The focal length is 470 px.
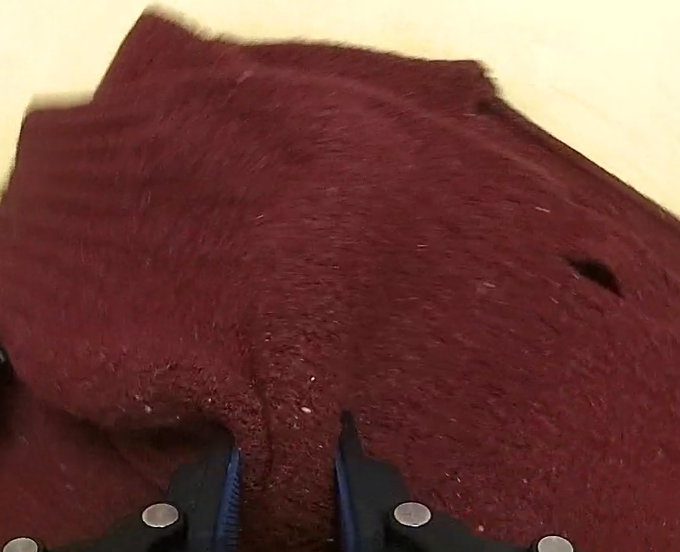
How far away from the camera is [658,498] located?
13.4cm

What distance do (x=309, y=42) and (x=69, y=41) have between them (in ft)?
0.564

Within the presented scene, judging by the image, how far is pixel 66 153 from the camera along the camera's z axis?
0.173 m

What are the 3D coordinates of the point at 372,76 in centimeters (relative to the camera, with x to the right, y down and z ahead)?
(1.6, -8.7, 19.1)

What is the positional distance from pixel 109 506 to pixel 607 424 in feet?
0.581

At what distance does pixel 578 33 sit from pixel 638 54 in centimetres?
4.8

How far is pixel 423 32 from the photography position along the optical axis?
0.233m

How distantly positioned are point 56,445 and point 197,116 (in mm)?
135

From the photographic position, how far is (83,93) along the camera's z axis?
21.9 centimetres

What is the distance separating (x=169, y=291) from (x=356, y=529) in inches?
3.70

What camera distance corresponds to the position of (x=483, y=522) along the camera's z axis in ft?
0.425

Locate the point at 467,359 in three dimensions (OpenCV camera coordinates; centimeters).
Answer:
(4.3, 2.7, 15.0)

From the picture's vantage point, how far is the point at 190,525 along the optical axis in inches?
2.80

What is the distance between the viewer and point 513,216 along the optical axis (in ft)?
0.558

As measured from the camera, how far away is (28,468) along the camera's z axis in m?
0.134

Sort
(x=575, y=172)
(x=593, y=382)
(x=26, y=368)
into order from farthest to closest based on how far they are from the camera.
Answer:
(x=575, y=172) → (x=593, y=382) → (x=26, y=368)

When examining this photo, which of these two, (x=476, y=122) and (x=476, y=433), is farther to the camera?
(x=476, y=122)

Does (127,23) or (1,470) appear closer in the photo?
(1,470)

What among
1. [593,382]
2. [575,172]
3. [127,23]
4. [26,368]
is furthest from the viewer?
[127,23]

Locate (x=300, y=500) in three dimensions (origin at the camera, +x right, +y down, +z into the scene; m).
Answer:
(-0.008, 0.053, 0.102)

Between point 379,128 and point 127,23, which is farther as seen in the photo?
point 127,23

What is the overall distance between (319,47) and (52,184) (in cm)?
13.3

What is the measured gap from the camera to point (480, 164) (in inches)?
6.92
